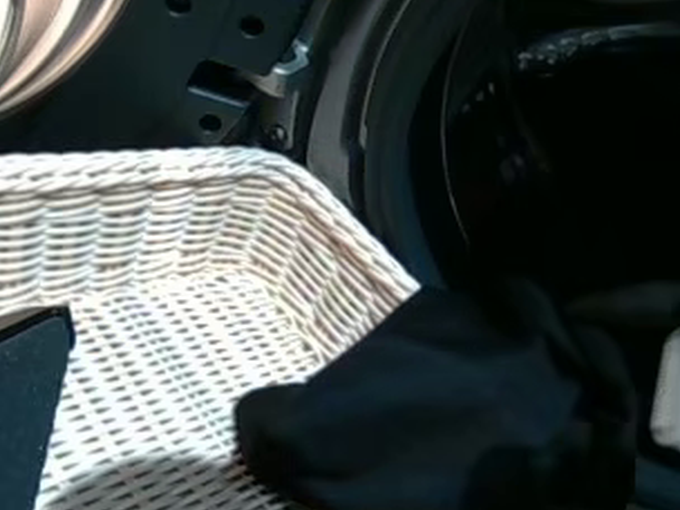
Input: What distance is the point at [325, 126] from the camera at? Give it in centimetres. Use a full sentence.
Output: In this image, the depth of the point at [325, 126] is roughly 45.4cm.
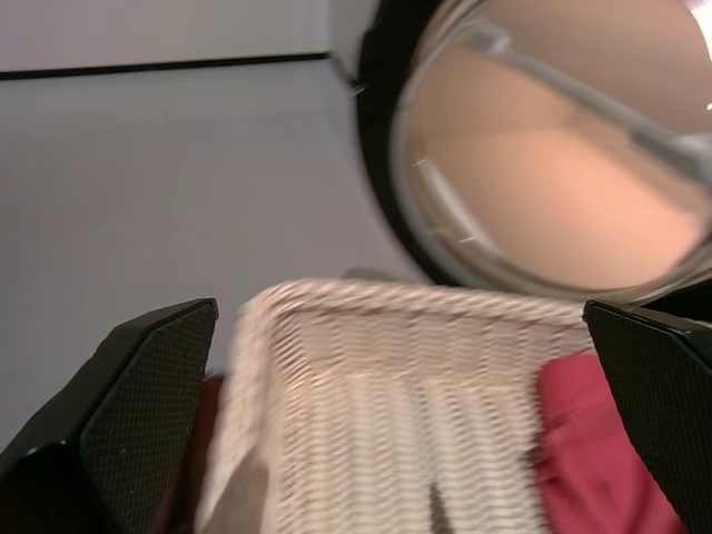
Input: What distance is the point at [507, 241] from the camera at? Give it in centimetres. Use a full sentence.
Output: In this image, the depth of the point at [507, 241] is roughly 33.1cm.
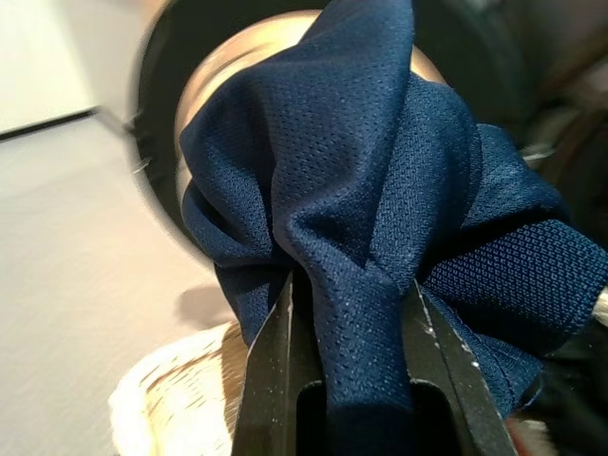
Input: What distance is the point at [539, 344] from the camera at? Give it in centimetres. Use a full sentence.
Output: In this image, the depth of the point at [539, 344] is roughly 10.0cm.
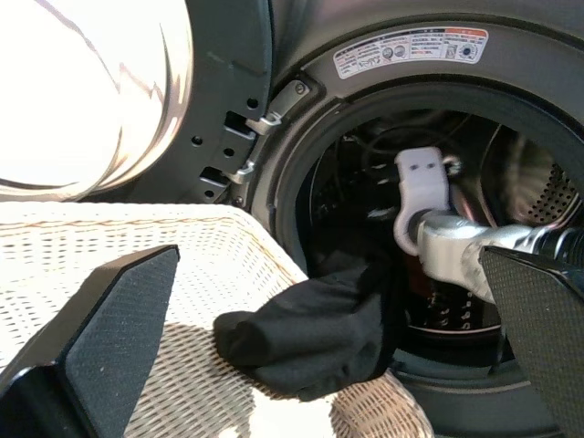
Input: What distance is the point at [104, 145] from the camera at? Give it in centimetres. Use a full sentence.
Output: In this image, the depth of the point at [104, 145] is roughly 28.5cm.
